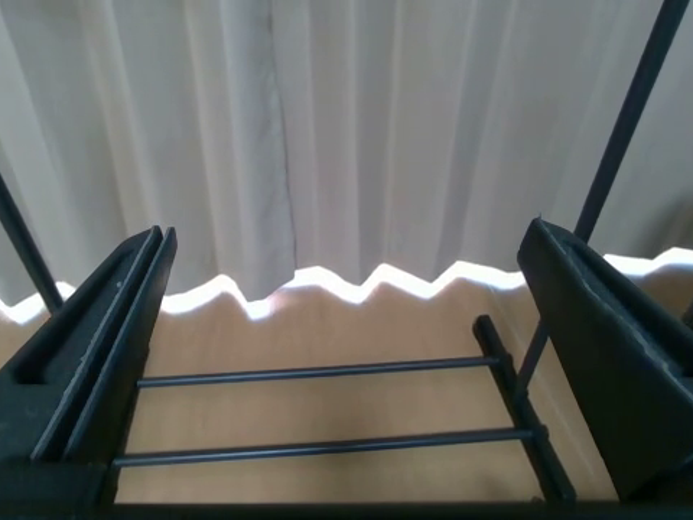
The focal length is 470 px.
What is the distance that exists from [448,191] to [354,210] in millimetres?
205

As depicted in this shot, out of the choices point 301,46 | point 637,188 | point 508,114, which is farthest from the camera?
point 637,188

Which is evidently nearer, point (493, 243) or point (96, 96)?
point (96, 96)

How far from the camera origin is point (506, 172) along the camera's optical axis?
105.1cm

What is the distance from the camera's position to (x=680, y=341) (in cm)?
14.4

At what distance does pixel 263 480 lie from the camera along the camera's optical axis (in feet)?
2.607

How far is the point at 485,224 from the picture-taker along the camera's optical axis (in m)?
1.136

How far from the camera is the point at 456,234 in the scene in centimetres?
114.3

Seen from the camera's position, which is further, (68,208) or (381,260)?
(381,260)

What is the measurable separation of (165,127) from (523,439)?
87.2 cm

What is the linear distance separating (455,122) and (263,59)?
387mm

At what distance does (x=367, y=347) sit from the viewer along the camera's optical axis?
103.6 centimetres

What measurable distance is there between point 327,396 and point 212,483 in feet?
0.852

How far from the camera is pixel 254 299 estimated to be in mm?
1112

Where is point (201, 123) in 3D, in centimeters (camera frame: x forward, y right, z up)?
(90.2, -28.5, 26.6)

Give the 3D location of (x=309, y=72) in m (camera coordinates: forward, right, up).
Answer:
(0.875, -0.072, 0.347)

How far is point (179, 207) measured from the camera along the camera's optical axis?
39.22 inches

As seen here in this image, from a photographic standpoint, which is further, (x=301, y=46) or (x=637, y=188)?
(x=637, y=188)

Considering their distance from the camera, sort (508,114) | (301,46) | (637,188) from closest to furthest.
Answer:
(301,46) < (508,114) < (637,188)

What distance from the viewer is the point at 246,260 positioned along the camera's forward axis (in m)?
1.051

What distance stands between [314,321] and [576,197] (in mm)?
658

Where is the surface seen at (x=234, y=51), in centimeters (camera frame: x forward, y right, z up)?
(77.4, -18.9, 34.7)

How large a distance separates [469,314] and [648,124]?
20.90 inches
